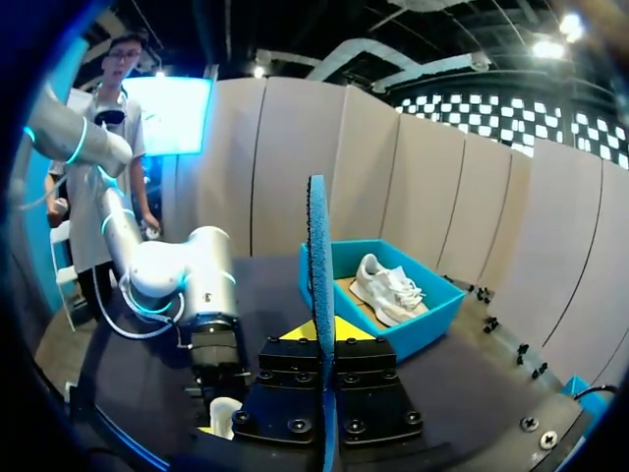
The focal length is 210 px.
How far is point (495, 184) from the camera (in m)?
1.709
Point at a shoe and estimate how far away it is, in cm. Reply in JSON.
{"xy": [385, 289], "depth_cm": 51.9}
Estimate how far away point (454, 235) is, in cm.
212.4
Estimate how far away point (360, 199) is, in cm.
195.2
